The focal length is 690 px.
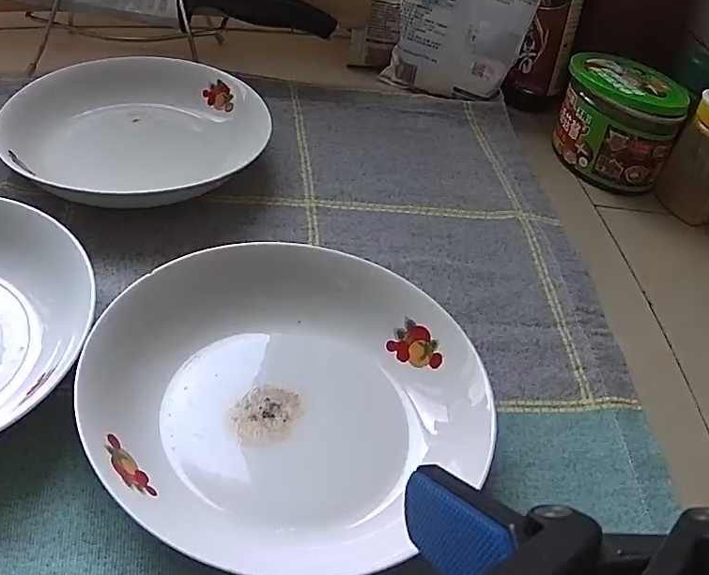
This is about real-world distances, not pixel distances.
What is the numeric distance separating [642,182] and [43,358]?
1.502ft

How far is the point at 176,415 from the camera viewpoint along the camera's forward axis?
301mm

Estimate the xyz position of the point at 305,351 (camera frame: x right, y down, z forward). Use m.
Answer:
(-0.024, 0.031, 0.344)

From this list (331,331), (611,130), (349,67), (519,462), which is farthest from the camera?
(349,67)

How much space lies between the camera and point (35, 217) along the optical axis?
0.340 meters

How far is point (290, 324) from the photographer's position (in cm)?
35.1

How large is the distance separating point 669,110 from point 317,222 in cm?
28.7

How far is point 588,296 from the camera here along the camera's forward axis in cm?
42.5

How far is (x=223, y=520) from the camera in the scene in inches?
10.55

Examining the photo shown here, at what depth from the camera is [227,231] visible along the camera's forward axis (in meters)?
0.409

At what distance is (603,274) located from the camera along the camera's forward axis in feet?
1.479

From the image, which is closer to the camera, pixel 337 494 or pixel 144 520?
pixel 144 520

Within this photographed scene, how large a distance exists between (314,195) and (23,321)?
20.4 centimetres

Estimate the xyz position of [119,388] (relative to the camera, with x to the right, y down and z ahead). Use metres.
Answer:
(-0.101, 0.045, 0.289)

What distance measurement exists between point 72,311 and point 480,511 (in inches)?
10.03

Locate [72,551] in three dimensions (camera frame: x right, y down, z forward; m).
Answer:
(-0.108, 0.106, 0.246)

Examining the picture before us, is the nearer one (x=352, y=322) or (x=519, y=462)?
(x=519, y=462)

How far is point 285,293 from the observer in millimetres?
354

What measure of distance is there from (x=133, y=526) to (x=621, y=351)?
28.9cm

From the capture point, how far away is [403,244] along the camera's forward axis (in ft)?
1.411

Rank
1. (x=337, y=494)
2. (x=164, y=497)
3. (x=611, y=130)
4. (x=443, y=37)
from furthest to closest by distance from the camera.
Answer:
(x=443, y=37) > (x=611, y=130) > (x=337, y=494) > (x=164, y=497)

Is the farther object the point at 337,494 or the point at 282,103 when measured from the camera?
the point at 282,103

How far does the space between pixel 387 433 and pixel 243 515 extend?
7.8 centimetres
